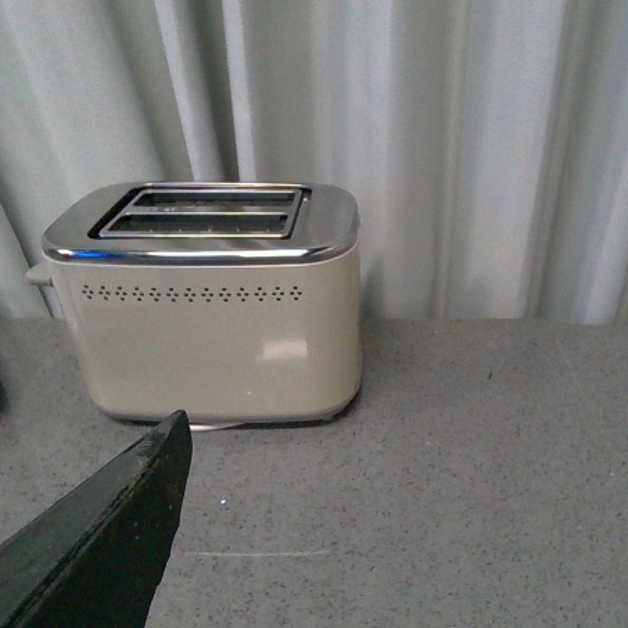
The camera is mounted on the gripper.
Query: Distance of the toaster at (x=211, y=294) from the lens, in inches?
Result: 16.7 inches
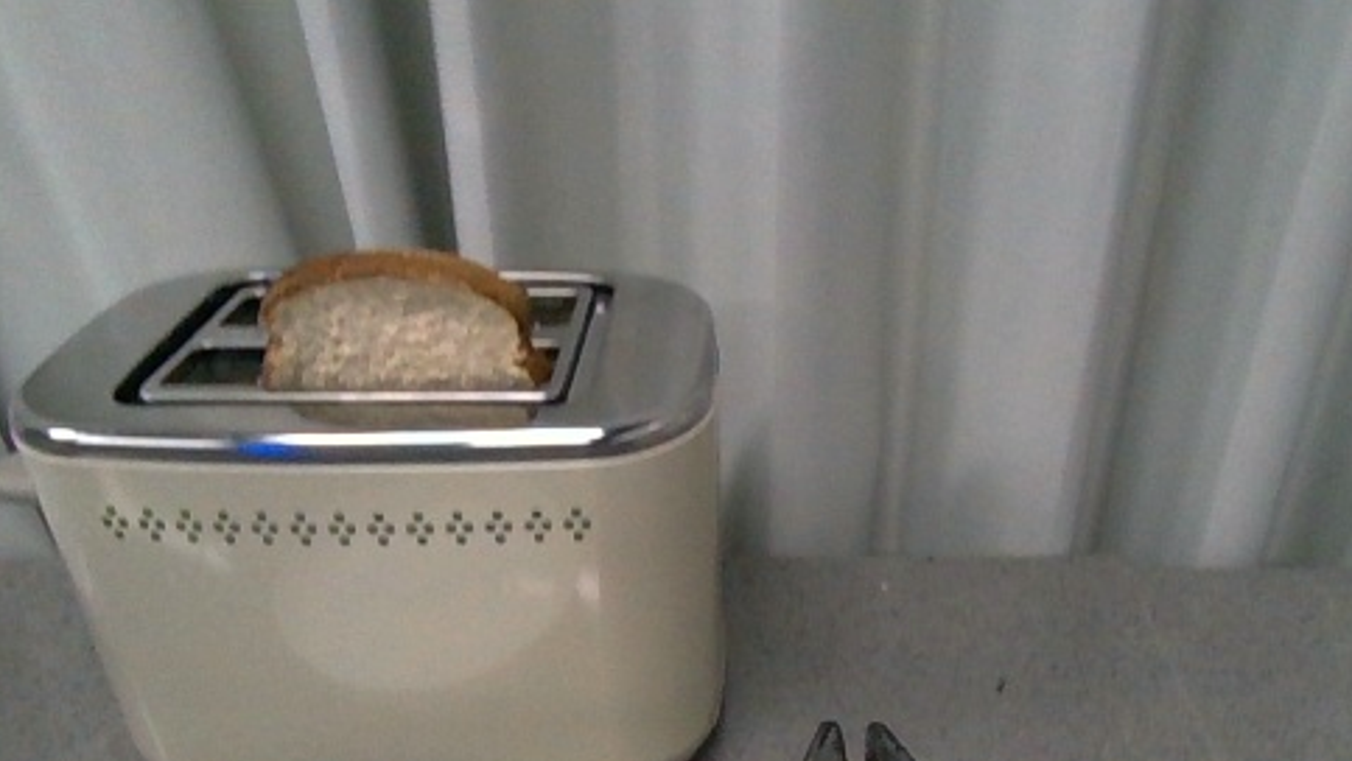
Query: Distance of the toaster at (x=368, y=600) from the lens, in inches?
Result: 15.8 inches
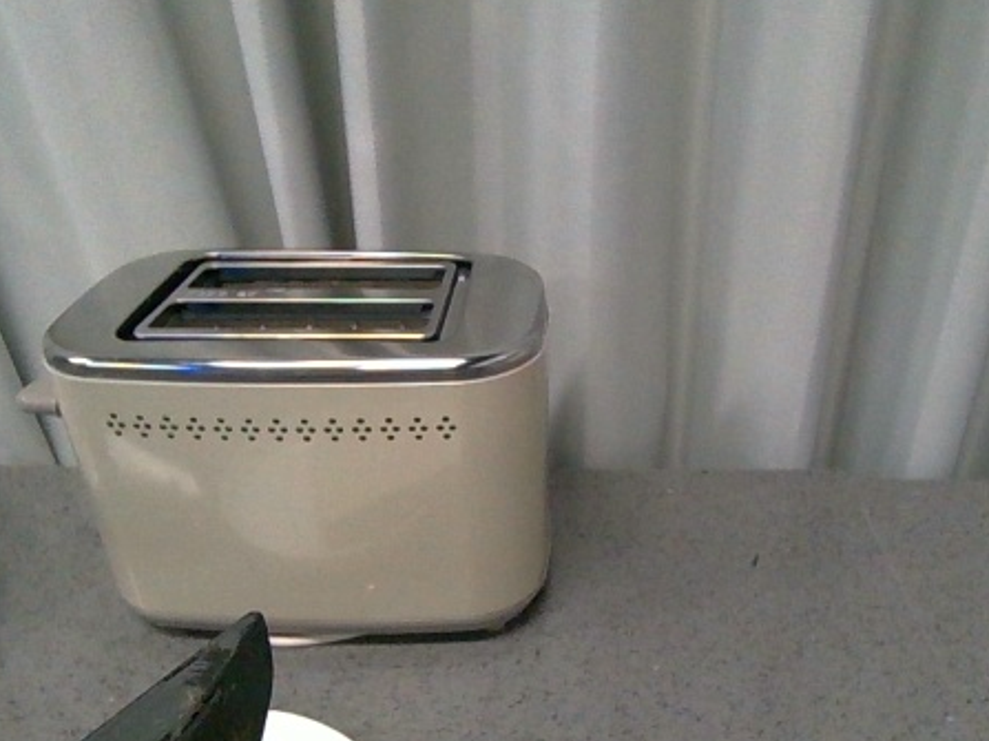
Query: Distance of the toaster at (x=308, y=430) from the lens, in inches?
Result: 16.7 inches
